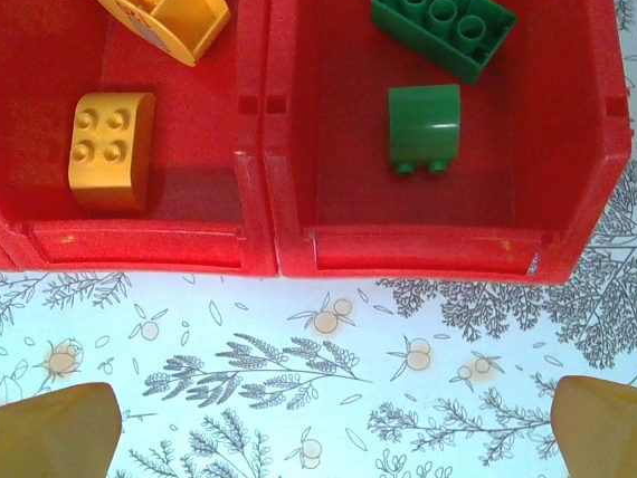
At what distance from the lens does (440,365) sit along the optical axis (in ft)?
0.68

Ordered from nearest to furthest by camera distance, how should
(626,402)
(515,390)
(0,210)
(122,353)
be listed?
(626,402), (0,210), (515,390), (122,353)

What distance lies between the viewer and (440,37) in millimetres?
210

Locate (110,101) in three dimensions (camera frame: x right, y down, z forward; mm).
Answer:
(-105, -69, 220)

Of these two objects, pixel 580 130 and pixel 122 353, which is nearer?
pixel 580 130

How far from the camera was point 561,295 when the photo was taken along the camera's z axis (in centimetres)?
20.6

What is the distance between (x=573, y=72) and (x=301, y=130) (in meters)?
0.10

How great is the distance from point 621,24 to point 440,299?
173mm

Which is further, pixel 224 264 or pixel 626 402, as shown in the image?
pixel 224 264

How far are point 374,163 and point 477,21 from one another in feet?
0.27

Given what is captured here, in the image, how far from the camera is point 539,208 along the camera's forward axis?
183 mm

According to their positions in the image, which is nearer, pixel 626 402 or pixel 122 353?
pixel 626 402

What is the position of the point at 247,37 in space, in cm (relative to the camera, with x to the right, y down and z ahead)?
(-2.5, -7.1, 15.4)

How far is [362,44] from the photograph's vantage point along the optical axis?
228mm

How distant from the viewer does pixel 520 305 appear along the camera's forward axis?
0.21 metres

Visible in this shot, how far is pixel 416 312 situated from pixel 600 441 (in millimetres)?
134

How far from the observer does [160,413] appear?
21.7cm

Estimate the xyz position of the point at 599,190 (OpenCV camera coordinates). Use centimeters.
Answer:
(9.6, -1.7, 14.5)

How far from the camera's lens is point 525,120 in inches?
7.84

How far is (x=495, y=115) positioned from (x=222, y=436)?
209mm

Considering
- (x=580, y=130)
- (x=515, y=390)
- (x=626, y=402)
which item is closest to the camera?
(x=626, y=402)

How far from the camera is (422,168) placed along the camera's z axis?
0.712ft

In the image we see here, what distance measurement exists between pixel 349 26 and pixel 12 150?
0.17m
